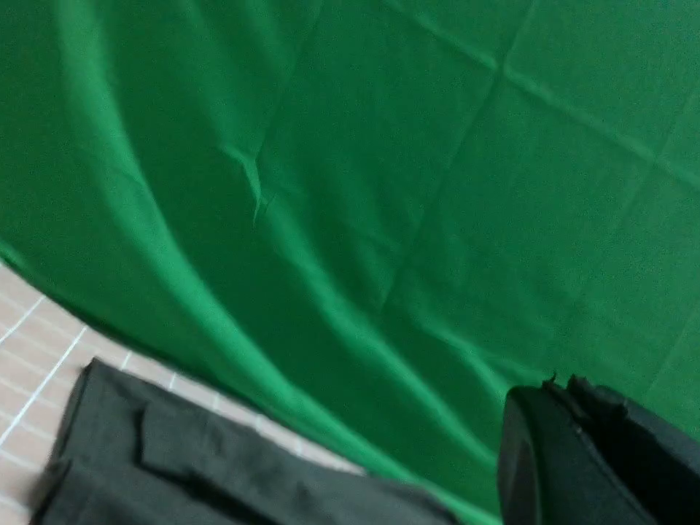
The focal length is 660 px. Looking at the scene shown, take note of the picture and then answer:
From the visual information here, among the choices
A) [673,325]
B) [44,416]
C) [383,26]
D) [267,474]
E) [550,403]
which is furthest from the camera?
[673,325]

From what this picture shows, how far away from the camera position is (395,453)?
0.714m

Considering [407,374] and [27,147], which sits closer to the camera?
[27,147]

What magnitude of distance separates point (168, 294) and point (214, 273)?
49 mm

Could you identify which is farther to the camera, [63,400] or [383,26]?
[383,26]

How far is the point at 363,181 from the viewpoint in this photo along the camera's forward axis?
0.654m

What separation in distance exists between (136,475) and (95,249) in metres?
0.243

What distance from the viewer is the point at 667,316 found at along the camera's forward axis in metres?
0.749

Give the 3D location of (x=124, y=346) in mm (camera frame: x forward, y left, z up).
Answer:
(630, 220, -82)

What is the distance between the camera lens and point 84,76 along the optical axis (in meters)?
0.580

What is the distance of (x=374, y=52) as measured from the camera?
63.3 cm

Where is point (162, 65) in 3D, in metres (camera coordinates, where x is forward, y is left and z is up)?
(0.594, 0.170, 0.179)

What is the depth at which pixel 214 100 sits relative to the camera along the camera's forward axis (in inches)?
23.97

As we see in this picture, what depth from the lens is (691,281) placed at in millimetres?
746

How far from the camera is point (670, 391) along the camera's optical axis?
0.769 metres

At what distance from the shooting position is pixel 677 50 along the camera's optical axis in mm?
690

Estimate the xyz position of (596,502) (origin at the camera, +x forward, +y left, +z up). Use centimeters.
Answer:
(8.6, -3.1, -3.1)

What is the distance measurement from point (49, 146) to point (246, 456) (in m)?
0.328

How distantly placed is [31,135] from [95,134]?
0.183 ft

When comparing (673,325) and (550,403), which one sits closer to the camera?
(550,403)

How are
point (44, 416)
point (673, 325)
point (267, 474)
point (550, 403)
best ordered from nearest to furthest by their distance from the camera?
point (550, 403) → point (44, 416) → point (267, 474) → point (673, 325)

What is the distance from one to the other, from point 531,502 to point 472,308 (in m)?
0.612

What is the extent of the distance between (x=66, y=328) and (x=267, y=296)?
19.1 centimetres
